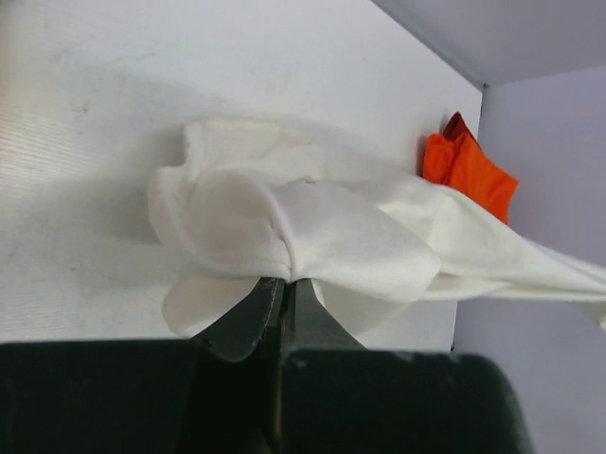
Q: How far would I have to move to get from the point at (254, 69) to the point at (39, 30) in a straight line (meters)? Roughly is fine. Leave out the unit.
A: 0.22
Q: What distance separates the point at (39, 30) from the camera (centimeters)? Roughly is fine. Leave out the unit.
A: 31
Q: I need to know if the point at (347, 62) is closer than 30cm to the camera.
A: no
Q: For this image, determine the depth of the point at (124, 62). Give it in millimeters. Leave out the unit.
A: 351
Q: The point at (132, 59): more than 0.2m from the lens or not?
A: yes
